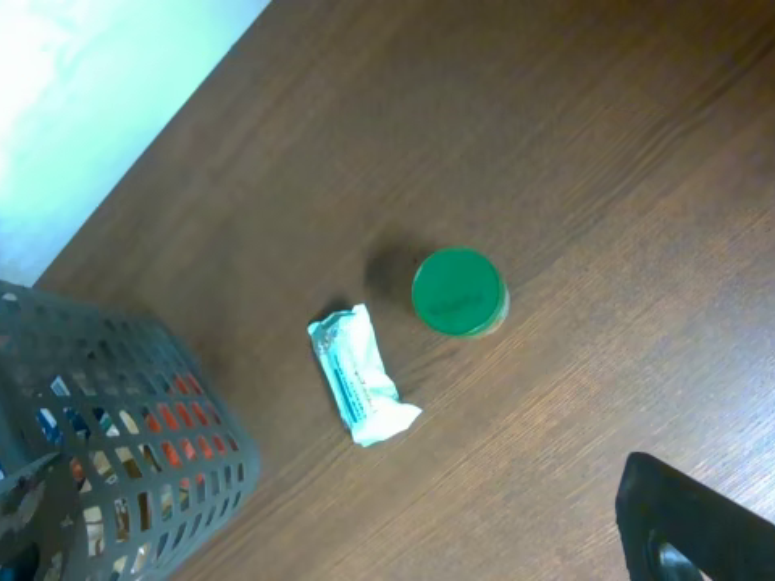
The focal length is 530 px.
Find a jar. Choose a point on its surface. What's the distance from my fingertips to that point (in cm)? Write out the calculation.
Where the fingertips would meet: pixel (351, 480), depth ≈ 9.5 cm
Jar: pixel (459, 291), depth ≈ 38.9 cm
Ahead = object depth - fingertip depth = 38.9 - 9.5 = 29.4 cm
Right of the fingertips ≈ 8.0 cm
Down from the fingertips ≈ -3.3 cm
Total distance = sqrt(ahead^2 + right^2 + down^2) = sqrt(29.4^2 + 8.0^2 + (-3.3)^2) = 30.6 cm
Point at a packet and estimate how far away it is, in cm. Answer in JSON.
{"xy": [360, 375], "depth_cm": 45.2}
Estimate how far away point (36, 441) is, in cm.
27.2
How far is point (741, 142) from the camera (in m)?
0.409
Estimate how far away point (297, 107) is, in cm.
55.7
